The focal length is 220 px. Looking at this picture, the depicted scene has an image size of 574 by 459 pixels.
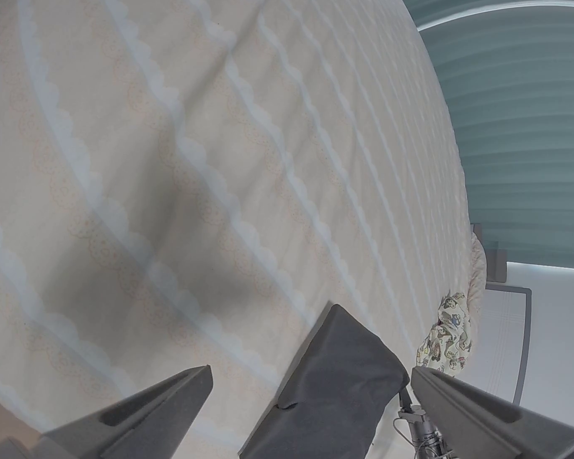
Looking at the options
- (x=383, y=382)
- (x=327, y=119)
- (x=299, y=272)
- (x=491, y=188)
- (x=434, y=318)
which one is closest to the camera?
(x=299, y=272)

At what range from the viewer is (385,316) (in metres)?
0.339

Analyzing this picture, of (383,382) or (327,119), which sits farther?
(383,382)

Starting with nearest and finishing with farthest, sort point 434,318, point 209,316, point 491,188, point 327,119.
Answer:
point 209,316
point 327,119
point 434,318
point 491,188

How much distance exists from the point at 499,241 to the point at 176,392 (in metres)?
2.146

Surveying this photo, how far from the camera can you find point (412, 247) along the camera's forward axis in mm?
417

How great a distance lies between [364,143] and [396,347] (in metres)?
0.397

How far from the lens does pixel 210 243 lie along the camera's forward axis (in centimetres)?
16.6

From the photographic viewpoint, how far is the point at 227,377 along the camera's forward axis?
0.162 metres

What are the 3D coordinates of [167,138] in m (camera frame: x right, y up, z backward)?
(-0.087, 0.068, -0.147)

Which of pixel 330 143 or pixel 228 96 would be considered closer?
pixel 228 96

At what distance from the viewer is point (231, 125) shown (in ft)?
0.591

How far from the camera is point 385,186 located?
346 mm

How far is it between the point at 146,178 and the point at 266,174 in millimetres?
101

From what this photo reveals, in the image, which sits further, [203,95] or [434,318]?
[434,318]

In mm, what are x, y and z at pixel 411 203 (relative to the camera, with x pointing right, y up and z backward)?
(259, 63, -418)

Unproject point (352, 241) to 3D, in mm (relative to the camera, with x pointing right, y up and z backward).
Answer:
(86, -14, -280)

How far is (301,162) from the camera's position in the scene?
9.04 inches

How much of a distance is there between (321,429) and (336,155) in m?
0.350

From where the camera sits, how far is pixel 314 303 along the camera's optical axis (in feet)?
0.765

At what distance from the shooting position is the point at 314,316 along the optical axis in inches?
9.10

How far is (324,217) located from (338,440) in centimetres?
31.6

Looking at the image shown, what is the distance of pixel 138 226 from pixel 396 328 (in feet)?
1.453
